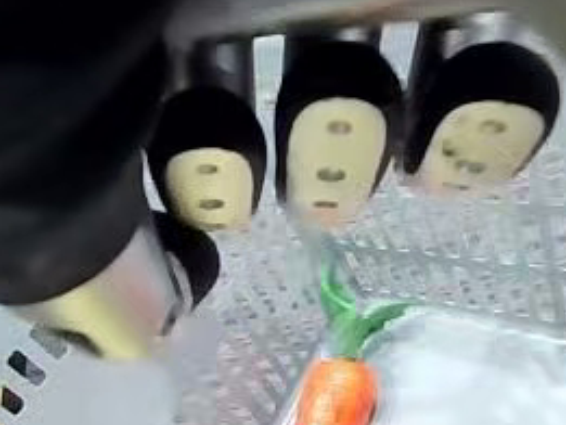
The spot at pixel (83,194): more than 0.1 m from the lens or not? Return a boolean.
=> False
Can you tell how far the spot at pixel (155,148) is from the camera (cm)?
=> 9.5 cm, roughly.
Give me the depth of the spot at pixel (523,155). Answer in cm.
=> 9.9 cm, roughly.
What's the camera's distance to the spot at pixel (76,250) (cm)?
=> 7.6 cm or so.
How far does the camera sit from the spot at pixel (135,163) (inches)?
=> I'd say 3.1 in.
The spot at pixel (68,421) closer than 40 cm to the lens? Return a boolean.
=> True
